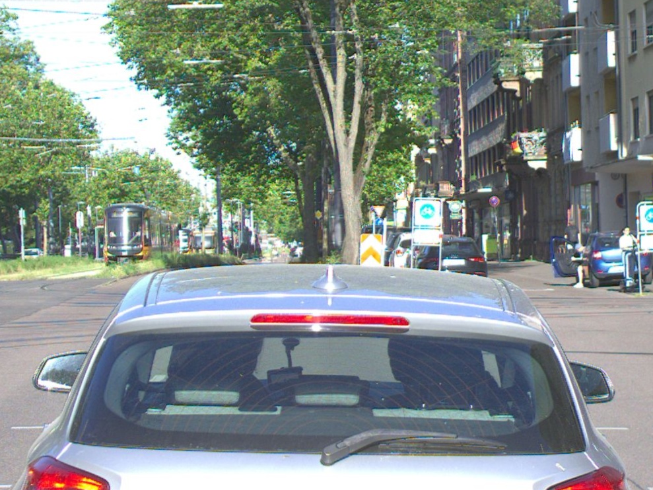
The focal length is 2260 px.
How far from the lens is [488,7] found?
6539 centimetres

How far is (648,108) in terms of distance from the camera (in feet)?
243

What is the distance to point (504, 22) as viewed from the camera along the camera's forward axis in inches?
2510

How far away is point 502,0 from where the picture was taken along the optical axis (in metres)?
65.1

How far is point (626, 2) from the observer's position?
78699 millimetres

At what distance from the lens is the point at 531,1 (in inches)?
2672

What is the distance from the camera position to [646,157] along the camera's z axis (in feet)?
215

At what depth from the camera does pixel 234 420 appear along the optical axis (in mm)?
5798

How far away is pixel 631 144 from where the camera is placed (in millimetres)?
75303
